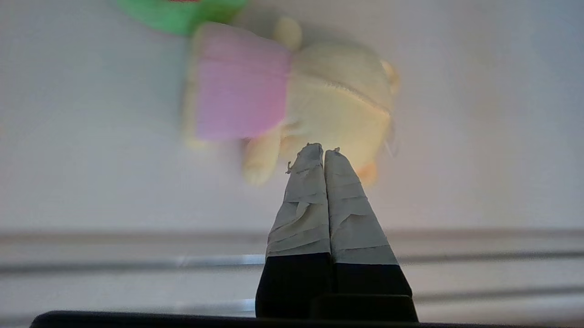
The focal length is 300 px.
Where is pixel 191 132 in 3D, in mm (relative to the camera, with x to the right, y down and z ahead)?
(-90, -31, 264)

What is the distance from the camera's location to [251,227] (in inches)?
10.50

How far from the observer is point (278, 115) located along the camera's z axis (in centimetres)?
22.4

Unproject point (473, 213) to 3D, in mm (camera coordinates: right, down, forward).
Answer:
(199, 51, 324)

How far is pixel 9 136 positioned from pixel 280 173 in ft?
0.72

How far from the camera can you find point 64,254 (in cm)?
23.4

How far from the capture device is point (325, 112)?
8.77 inches

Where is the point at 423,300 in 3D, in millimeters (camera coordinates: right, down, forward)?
(133, 135, 300)

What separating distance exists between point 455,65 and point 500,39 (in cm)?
8.5

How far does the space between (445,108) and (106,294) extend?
0.38 m

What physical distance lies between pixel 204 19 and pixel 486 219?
0.35 metres

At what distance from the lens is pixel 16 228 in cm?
23.0

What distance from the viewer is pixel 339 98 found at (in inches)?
8.72

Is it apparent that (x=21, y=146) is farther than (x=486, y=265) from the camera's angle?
No

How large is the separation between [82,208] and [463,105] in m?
0.39

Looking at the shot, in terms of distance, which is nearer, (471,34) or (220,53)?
(220,53)

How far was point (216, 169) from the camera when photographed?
0.870 ft

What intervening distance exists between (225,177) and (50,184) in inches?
5.41

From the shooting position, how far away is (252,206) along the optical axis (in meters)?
0.27

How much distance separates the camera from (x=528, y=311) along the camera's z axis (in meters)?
0.33

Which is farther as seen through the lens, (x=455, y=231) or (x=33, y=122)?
(x=455, y=231)
